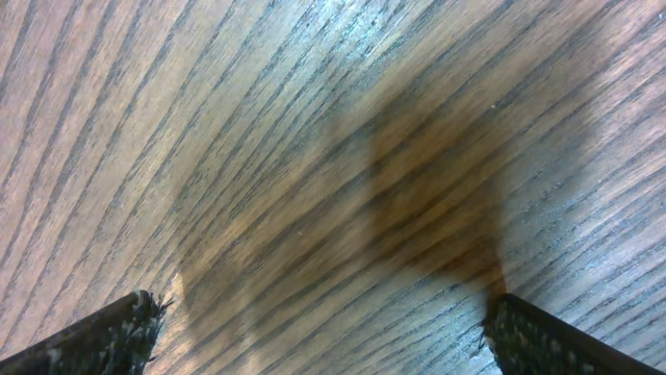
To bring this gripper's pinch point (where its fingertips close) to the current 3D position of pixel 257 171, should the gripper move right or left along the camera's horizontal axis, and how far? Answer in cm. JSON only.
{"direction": "left", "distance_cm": 2.1}

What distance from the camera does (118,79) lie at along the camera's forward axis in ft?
0.328

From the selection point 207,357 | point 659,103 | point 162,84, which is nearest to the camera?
point 659,103

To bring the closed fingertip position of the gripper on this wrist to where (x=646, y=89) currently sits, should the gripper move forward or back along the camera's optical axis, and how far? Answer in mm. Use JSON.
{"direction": "back", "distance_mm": 18}

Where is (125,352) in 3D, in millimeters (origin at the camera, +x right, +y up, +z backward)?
(-49, -40, -80)

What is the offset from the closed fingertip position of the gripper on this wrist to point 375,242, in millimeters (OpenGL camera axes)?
(13, 18, -4)

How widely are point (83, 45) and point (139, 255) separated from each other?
0.068 meters

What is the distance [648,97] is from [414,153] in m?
0.054

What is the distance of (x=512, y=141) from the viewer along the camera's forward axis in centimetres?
8.5

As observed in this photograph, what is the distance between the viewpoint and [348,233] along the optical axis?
99mm

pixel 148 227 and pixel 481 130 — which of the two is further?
pixel 148 227

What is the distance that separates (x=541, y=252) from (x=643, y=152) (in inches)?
1.31

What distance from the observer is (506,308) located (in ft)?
0.288

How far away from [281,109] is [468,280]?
0.072 m

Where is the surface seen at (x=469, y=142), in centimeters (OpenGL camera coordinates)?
(3.6, 1.1, -8.7)

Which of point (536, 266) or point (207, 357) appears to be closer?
point (536, 266)

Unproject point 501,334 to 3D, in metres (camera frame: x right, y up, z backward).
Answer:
(0.046, -0.040, -0.091)

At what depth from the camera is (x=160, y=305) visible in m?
0.119

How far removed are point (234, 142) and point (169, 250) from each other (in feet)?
0.149

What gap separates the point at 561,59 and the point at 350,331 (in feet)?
0.311

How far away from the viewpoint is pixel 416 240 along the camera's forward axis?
0.315ft

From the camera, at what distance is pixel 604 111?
0.079m

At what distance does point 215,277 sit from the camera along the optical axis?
112 millimetres

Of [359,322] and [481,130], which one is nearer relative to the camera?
[481,130]

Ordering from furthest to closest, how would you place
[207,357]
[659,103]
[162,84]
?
[207,357] > [162,84] > [659,103]

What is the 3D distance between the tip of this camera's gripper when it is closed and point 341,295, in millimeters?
11

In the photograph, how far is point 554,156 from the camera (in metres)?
0.084
